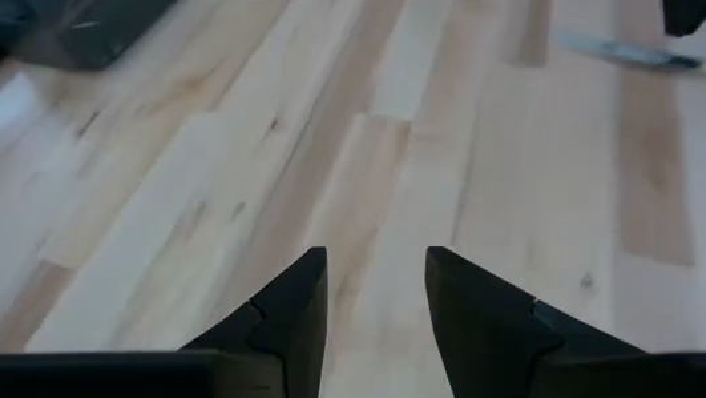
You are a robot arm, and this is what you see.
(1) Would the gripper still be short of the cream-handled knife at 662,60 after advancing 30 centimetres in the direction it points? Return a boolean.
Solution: false
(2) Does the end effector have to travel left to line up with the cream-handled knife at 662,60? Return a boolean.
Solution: false
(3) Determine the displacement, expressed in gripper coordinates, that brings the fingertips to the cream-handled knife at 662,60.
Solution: right by 23.9 centimetres, then up by 3.8 centimetres, then forward by 24.7 centimetres
